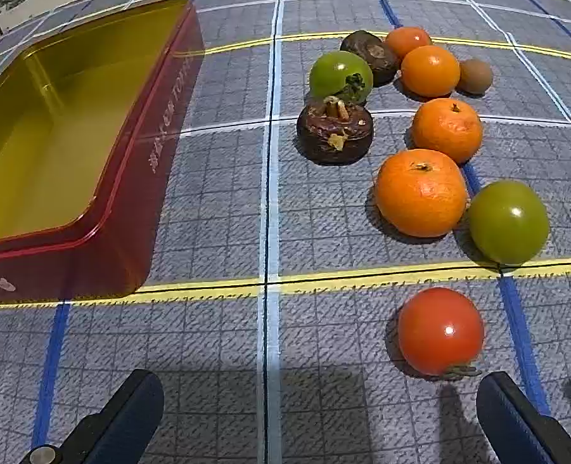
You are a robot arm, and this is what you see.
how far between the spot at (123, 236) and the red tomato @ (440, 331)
12.5cm
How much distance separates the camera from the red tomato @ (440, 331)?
11.6cm
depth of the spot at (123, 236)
14.9cm
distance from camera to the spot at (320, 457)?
11.7cm
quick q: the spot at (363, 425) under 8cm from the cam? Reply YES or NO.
NO
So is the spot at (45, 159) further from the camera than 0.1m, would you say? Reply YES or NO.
YES
